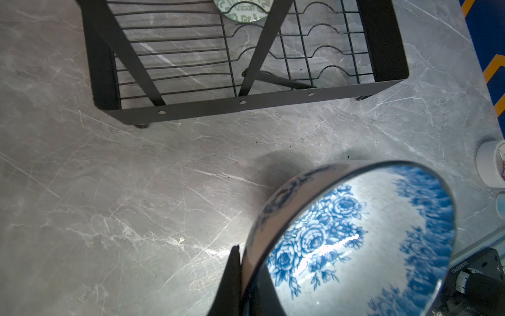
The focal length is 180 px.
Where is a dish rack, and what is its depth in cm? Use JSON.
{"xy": [172, 57], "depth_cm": 26.3}
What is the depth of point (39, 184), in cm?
21.8
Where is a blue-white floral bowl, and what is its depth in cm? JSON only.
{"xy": [351, 238], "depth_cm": 12.5}
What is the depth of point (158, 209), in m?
0.242
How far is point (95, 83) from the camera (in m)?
0.179
